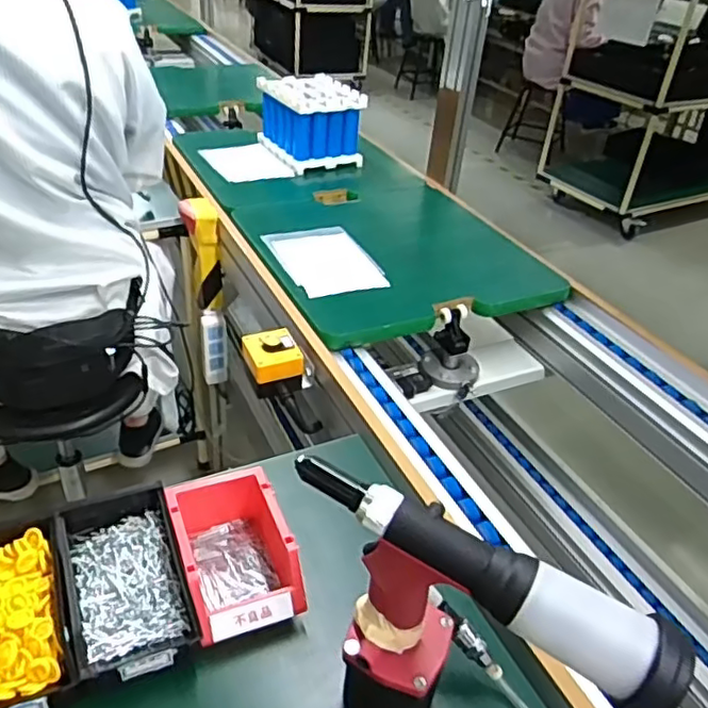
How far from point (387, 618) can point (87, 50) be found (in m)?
0.815

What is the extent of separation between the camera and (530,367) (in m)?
1.210

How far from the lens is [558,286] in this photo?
1.193m

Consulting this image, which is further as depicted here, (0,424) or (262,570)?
(0,424)

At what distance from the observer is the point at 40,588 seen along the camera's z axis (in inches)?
22.95

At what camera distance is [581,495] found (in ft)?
4.139

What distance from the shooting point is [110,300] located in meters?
1.063

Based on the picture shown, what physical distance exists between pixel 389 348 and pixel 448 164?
0.499m

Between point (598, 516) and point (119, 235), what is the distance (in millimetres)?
1002

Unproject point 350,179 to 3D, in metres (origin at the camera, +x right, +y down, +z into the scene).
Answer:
(-0.008, -0.413, 1.546)

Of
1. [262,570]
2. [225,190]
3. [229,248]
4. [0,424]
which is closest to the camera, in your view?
[262,570]

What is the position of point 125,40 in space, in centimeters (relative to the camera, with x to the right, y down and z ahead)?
(-32.8, -44.8, 93.4)

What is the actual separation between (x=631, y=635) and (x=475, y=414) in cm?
104.1

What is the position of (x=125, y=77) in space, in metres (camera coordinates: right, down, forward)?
(-0.330, -0.398, 0.937)

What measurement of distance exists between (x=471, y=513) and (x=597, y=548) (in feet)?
1.696

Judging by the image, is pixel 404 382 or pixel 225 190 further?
pixel 225 190

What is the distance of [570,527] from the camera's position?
1209 mm

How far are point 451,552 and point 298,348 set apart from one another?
57.7 cm

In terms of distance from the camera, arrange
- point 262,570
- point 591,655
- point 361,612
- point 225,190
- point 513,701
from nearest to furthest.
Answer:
point 591,655, point 361,612, point 513,701, point 262,570, point 225,190

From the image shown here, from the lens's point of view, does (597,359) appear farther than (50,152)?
Yes

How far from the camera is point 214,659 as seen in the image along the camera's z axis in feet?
1.949

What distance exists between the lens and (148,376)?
1139mm

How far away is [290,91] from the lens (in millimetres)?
1495
